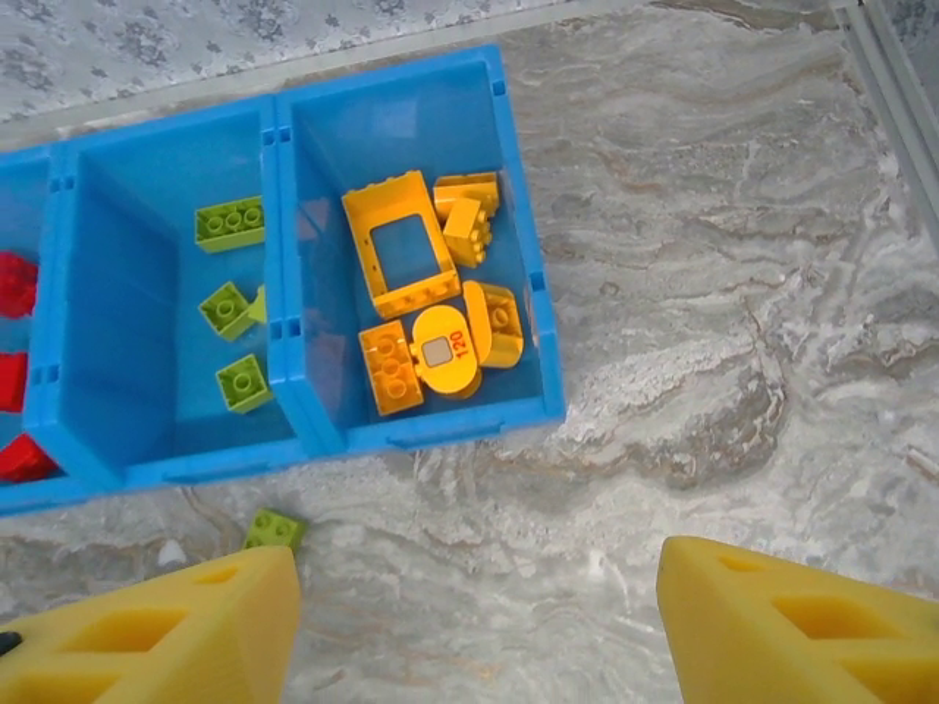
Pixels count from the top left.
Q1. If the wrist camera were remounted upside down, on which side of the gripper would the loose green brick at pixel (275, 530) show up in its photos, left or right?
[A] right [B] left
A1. A

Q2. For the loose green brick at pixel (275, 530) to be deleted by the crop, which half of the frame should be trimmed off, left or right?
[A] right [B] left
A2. B

